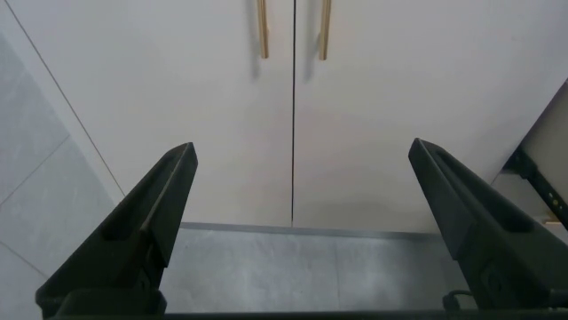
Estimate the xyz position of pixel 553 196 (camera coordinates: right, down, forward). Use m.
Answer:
(0.425, 0.051, 0.441)

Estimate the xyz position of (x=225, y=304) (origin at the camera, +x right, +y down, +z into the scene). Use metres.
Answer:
(-0.131, 0.322, 0.649)

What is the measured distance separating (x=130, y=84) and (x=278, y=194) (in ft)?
1.107

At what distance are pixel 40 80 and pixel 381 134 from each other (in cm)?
55.9

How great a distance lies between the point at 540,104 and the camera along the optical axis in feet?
1.437

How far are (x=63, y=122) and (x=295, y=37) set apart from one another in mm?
428

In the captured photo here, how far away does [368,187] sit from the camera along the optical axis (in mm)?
580

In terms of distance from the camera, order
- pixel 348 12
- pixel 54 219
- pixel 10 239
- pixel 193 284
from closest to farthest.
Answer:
1. pixel 348 12
2. pixel 10 239
3. pixel 54 219
4. pixel 193 284

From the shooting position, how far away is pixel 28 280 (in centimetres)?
46.1

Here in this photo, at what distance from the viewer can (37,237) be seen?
1.553ft

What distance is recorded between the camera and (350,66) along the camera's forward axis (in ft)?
1.338

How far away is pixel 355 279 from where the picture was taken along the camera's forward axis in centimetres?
69.5

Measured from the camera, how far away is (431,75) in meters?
0.412

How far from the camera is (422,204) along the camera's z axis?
24.08 inches

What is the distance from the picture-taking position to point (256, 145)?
0.514 meters

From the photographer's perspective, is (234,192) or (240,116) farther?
(234,192)

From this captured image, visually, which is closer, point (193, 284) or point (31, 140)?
point (31, 140)

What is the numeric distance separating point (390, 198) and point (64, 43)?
2.041 ft

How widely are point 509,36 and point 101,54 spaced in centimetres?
56.4

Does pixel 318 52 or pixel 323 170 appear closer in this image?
pixel 318 52

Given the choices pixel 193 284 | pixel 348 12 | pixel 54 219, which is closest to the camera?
pixel 348 12

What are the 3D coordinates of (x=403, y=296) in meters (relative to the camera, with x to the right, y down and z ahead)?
(0.283, 0.313, 0.668)

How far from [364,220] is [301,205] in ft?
0.507
